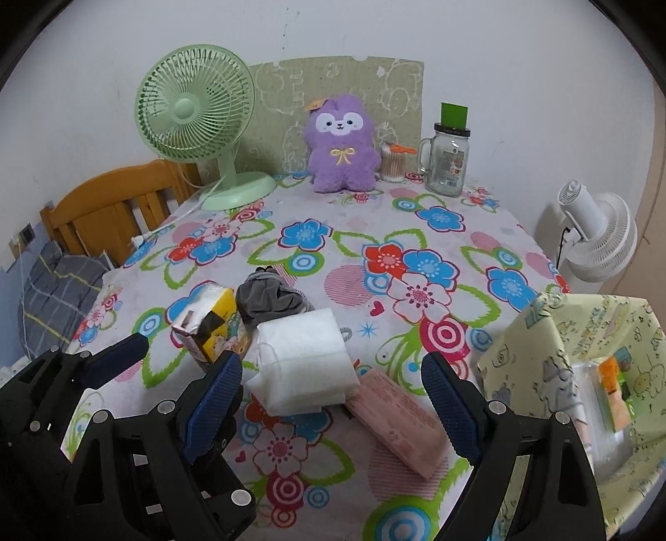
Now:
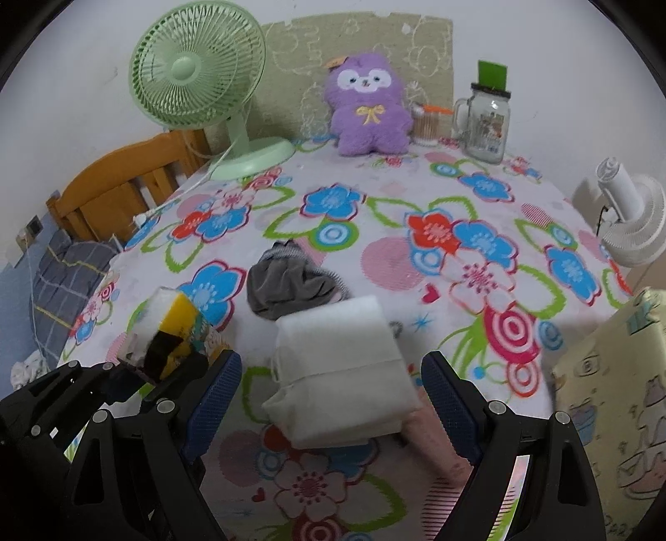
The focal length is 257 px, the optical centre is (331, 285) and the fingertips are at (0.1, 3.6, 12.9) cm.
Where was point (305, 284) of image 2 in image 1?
[279, 299]
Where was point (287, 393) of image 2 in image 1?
[264, 376]
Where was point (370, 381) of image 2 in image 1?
[323, 367]
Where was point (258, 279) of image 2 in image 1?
[245, 294]
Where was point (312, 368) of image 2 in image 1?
[283, 359]
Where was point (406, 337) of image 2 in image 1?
[353, 340]
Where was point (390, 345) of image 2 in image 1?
[340, 344]
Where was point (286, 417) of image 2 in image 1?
[263, 394]
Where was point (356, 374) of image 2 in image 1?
[313, 362]
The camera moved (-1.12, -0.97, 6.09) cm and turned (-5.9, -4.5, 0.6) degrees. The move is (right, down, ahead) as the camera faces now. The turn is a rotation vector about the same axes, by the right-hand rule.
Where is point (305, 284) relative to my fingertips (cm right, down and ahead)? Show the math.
Match in image 1: (279, 299)
Lens distortion: small
Without the rotation = (279, 299) rotated by (5.9, 4.5, -0.6) degrees = (300, 273)
Shift in y = 273 - 284 = -11 px
Pixels from centre = 273 - 285 = -12 px
Depth = (focal length * move down - pixels from centre * move ahead) / shift = (257 * (-0.97) - (-12) * 6.09) / (-11) = (-249.29 - (-73.08)) / (-11) = -176.21 / (-11) = 16.0 cm
Right of the camera = (x - centre x) * depth / focal length = (305 - 331) * 16.0 / 257 = -1.6 cm
Down from the camera = (y - centre y) * depth / focal length = (284 - 285) * 16.0 / 257 = -0.1 cm
Offset = (right, down, depth) - fingertips = (-1.6, -0.1, 16.0) - (0.1, 3.6, 12.9) = (-1.7, -3.7, 3.1) cm
Between the fingers? no
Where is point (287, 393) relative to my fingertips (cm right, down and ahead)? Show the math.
Match in image 1: (264, 376)
Lens distortion: small
Without the rotation = (264, 376) rotated by (5.9, 4.5, -0.6) degrees = (288, 346)
Shift in y = 346 - 393 = -47 px
Pixels from centre = 346 - 285 = 61 px
Depth = (focal length * move down - pixels from centre * move ahead) / shift = (257 * (-0.97) - 61 * 6.09) / (-47) = (-249.29 - 371.49) / (-47) = -620.78 / (-47) = 13.2 cm
Right of the camera: about -2.4 cm
Down from the camera: about 6.0 cm
Offset = (right, down, depth) - fingertips = (-2.4, 6.0, 13.2) - (0.1, 3.6, 12.9) = (-2.5, 2.4, 0.3) cm
Between the fingers? no
